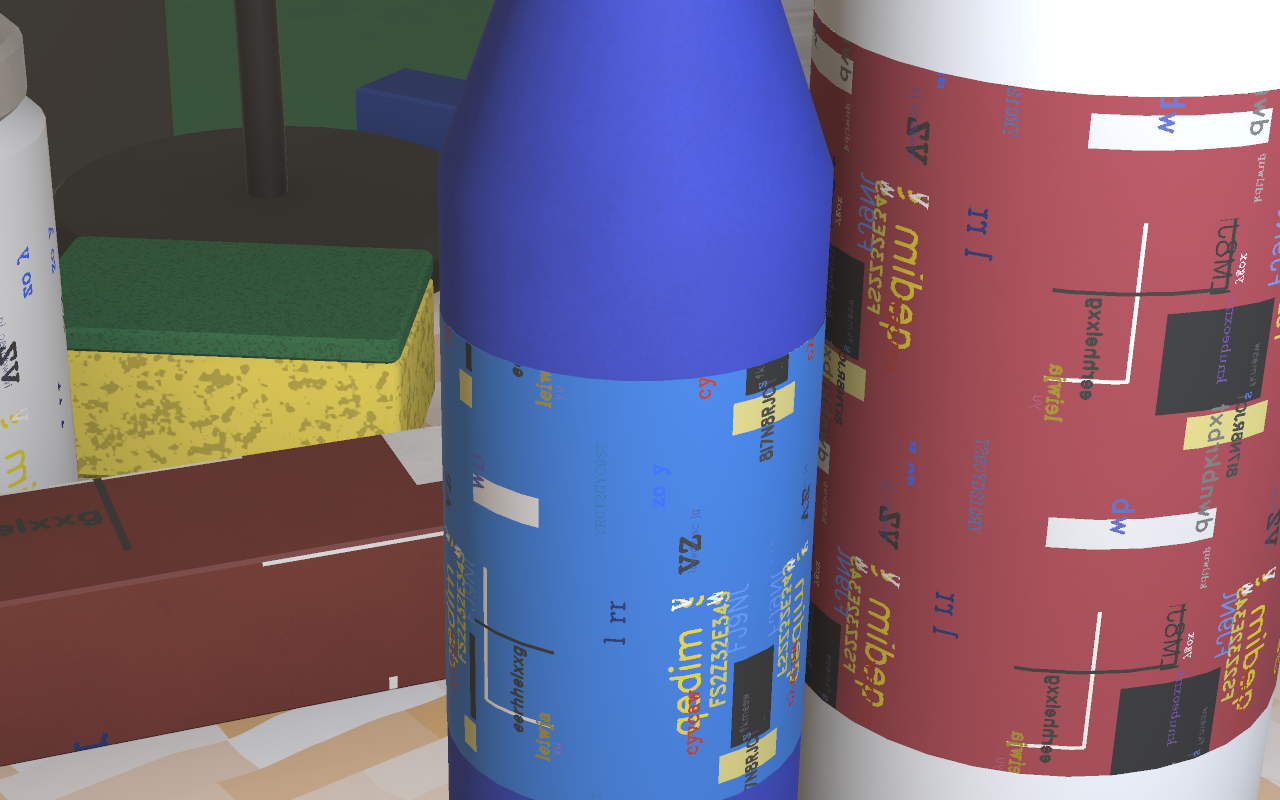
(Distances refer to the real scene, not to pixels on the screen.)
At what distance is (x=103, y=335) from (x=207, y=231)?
124mm

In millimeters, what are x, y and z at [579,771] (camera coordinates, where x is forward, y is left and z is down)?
(362, 9, 58)

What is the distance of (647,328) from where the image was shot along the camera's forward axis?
12.97 inches

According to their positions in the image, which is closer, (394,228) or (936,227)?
(936,227)

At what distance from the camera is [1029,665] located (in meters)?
0.368

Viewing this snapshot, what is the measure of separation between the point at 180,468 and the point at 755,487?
17.5 centimetres

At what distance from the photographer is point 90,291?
556mm

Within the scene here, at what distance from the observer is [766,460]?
1.139 feet

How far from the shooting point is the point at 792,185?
33.3cm

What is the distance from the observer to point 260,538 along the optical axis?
45.3cm

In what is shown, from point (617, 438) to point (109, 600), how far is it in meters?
0.143

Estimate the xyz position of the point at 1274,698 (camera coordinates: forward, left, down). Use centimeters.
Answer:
(47.4, -13.0, 6.1)

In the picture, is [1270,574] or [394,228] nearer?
[1270,574]

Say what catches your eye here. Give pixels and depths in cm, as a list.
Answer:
- sponge (240,348): 53.5 cm

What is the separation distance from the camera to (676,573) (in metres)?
0.347

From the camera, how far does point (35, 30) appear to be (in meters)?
1.710

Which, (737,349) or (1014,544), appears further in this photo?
(1014,544)

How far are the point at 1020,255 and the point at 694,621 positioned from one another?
0.242 feet
